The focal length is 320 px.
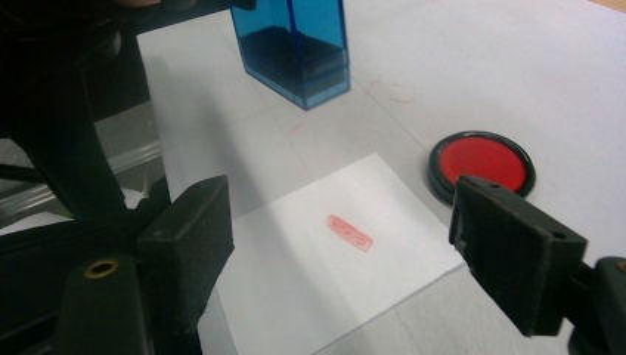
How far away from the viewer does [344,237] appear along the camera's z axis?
0.216 m

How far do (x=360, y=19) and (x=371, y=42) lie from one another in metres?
0.055

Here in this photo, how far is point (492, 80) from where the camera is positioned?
301 millimetres

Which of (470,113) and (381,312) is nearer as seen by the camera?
(381,312)

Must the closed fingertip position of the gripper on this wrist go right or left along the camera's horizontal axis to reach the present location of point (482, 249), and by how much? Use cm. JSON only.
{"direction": "right", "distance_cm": 3.8}

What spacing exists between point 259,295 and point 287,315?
0.87 inches

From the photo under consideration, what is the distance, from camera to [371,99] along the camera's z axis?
11.91 inches

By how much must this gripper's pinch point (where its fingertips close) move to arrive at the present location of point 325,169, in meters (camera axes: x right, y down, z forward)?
(0.002, -0.012, 0.143)

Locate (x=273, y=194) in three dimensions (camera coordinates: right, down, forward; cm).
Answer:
(-2.9, 1.4, 24.6)

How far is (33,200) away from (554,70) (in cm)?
152.1

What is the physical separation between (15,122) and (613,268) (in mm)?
440

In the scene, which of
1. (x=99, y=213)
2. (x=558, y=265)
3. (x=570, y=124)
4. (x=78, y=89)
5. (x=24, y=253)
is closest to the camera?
(x=558, y=265)

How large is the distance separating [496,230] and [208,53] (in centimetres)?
38.7

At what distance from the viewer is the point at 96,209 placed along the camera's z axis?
0.423 metres

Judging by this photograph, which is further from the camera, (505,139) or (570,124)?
(570,124)

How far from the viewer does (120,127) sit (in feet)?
4.315

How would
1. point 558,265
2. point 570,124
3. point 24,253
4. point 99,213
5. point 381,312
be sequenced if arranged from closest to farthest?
point 558,265
point 381,312
point 24,253
point 570,124
point 99,213

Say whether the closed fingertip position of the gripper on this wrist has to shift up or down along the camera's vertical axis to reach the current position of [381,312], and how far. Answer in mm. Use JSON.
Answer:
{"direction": "down", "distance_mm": 71}

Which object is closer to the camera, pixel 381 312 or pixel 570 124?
pixel 381 312

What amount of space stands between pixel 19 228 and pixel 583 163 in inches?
16.84

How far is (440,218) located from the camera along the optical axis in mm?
217

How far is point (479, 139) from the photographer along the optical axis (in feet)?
0.789

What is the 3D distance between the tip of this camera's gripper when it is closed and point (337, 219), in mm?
115

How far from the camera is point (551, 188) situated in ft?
0.725

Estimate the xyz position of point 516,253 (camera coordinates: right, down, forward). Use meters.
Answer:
(0.048, 0.018, 0.075)

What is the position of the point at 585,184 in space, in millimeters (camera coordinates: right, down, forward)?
(189, 5, 220)

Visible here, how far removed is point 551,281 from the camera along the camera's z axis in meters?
0.068
